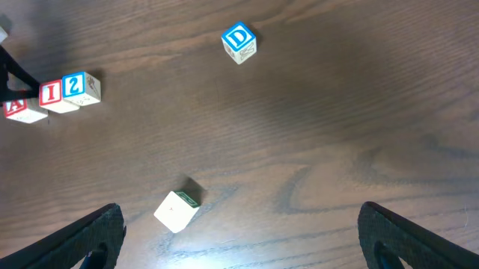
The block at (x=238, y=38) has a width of 3 cm.
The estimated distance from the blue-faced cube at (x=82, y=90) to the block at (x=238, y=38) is 19 cm.
